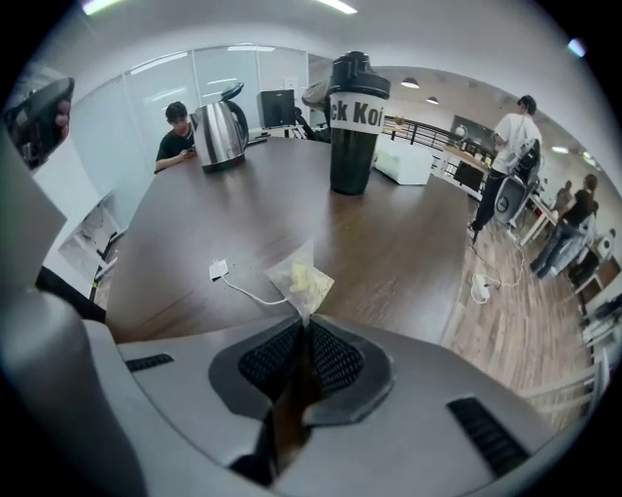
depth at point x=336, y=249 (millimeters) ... 163
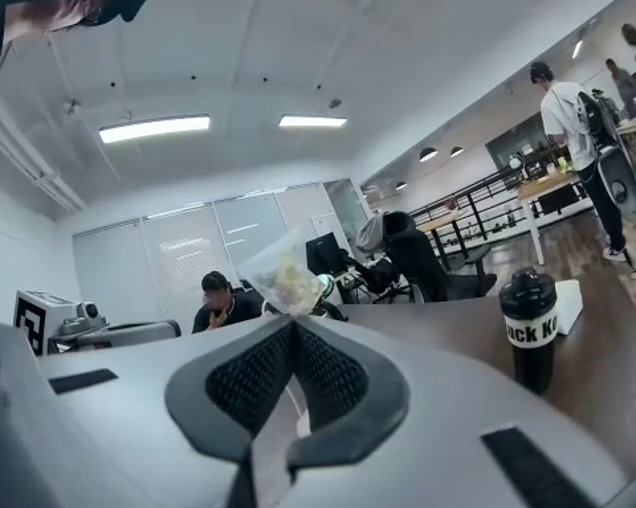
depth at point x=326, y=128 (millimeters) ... 4036
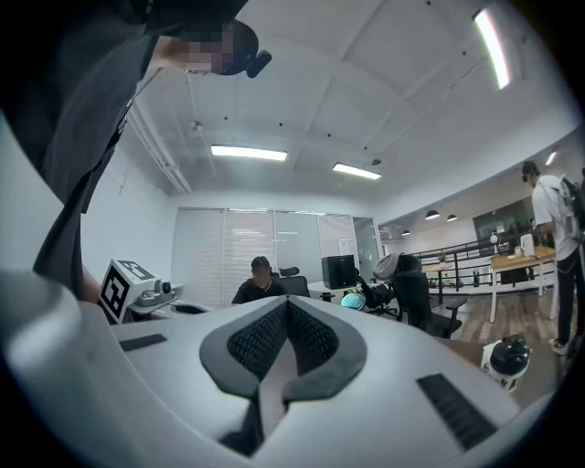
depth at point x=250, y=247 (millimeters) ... 2839
